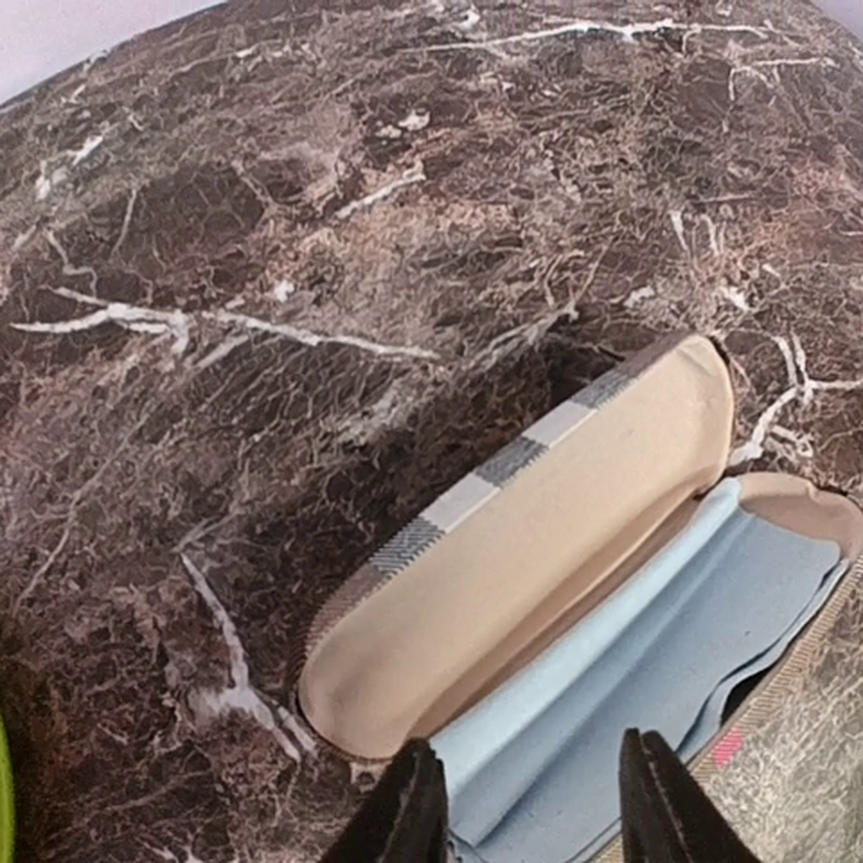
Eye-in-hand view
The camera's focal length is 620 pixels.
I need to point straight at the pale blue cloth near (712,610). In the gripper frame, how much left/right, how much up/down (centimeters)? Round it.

right: 5 and down: 3

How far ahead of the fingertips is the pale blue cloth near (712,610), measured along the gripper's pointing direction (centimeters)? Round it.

7

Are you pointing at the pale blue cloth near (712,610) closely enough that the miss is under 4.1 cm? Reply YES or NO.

NO.

